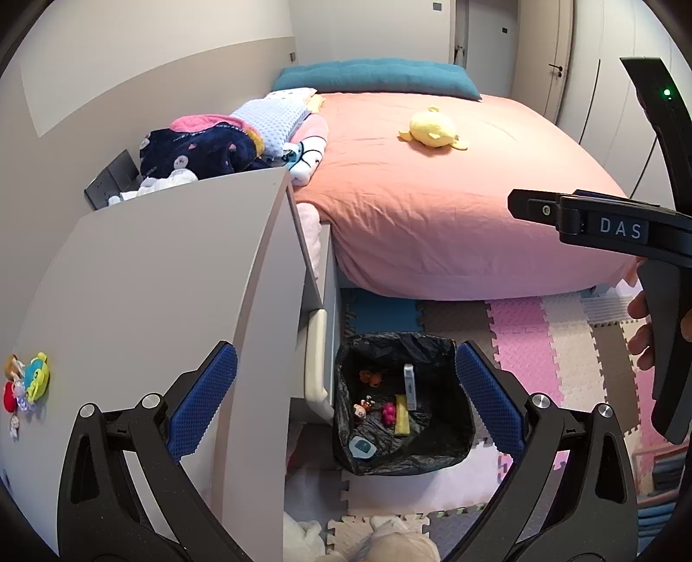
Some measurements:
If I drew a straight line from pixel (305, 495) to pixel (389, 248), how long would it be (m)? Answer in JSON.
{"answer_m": 0.824}

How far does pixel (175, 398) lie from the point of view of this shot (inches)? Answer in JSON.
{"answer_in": 2.7}

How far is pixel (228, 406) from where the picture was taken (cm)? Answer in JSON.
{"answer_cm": 14.7}

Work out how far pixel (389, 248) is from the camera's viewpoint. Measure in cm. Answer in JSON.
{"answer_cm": 76.8}

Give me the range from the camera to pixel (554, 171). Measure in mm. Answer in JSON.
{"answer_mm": 809}

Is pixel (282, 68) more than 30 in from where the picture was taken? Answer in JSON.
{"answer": true}

